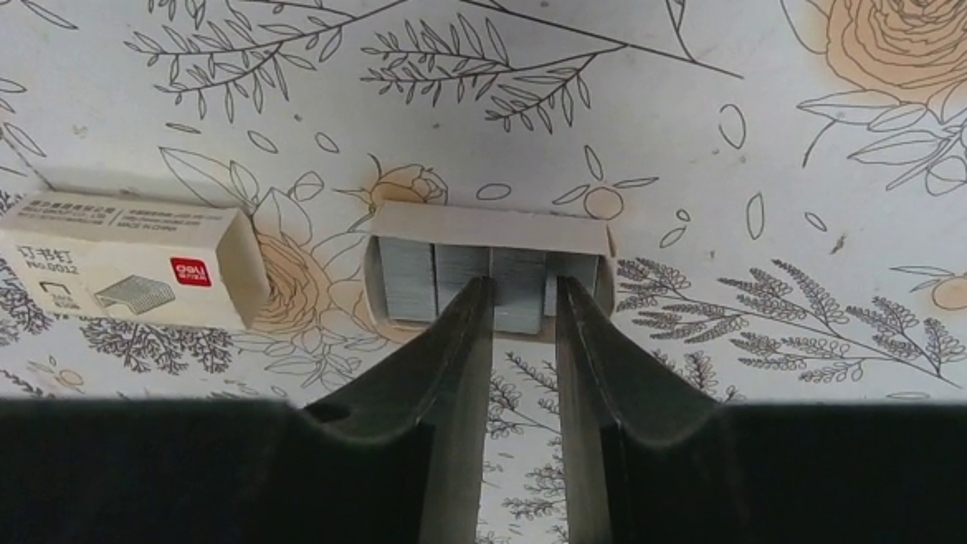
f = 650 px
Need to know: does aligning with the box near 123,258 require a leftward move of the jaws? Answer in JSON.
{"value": true}

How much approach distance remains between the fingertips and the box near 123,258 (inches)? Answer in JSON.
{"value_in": 0.2}

